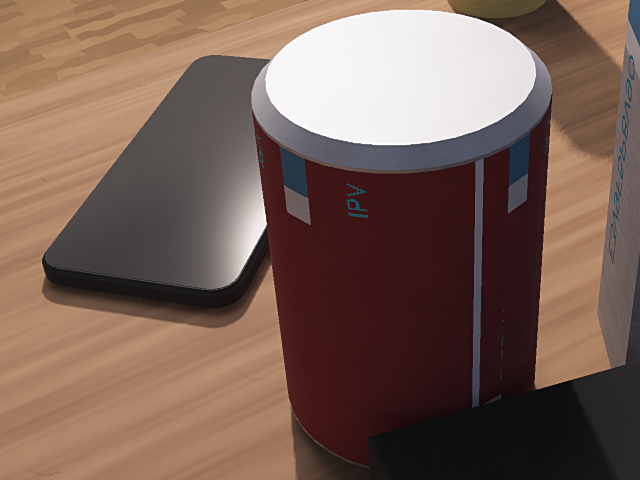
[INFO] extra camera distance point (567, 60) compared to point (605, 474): 218 mm
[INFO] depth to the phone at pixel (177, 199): 417 mm
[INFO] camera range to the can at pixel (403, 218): 258 mm
